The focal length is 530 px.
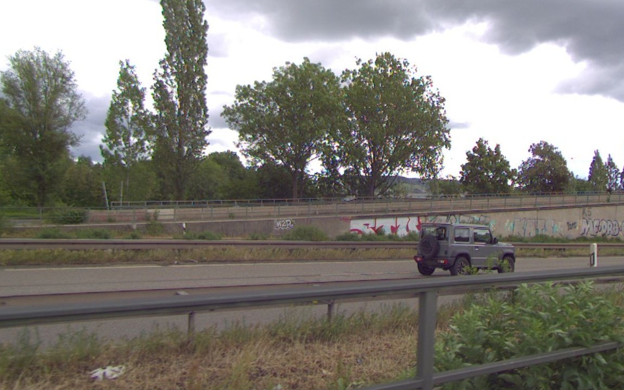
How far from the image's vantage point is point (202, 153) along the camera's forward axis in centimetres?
4843

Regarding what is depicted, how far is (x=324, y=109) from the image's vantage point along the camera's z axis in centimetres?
4910

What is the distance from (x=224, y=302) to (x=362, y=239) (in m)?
16.7

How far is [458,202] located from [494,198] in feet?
22.8

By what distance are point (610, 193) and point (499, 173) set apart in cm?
2396

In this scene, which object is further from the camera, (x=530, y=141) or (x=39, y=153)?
(x=530, y=141)

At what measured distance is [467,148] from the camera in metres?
66.9

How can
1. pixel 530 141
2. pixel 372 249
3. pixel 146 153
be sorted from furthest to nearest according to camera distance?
1. pixel 530 141
2. pixel 146 153
3. pixel 372 249

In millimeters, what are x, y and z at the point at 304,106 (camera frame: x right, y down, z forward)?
(-611, -7247, 45997)

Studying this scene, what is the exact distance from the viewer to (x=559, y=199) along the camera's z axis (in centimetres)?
5668

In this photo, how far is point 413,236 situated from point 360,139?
38918mm

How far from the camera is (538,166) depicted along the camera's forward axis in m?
71.3

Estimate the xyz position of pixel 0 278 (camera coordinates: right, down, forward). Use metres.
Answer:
(-7.08, 1.84, 12.13)

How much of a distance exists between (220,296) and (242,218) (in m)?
29.4

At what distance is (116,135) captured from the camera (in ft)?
161

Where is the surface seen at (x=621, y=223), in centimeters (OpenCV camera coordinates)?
(3804, 332, 6505)

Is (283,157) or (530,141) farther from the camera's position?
(530,141)

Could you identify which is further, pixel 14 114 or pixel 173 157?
pixel 173 157

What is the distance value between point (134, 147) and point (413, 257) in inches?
1558

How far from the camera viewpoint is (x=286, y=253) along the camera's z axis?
66.4ft

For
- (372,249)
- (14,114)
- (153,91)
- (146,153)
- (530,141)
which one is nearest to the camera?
(372,249)

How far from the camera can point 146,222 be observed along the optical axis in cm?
3215

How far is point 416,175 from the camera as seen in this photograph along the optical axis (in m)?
55.9
